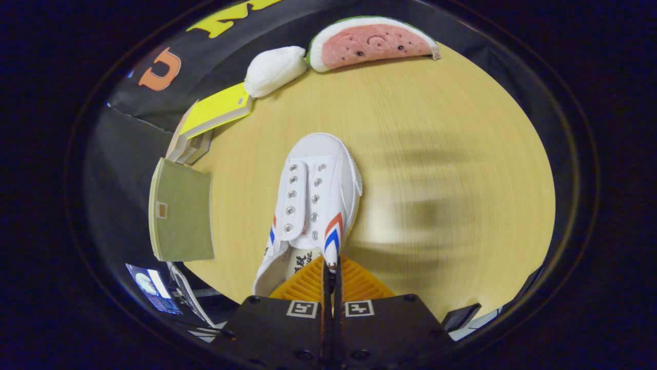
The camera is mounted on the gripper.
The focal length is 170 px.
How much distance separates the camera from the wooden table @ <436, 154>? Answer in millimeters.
Maybe 181 millimeters.
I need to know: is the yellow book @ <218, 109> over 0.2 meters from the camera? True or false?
true
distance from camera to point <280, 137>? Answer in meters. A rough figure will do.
Looks like 0.29 meters.
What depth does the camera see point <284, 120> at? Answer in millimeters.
It's 301 millimeters away.
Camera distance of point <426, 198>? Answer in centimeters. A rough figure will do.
17 centimeters, roughly.
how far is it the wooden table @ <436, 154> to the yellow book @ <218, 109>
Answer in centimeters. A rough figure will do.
Somewhere around 54 centimeters.
